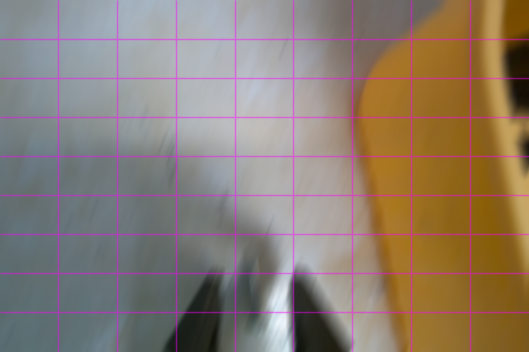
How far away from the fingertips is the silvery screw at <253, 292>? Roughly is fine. 1 centimeter
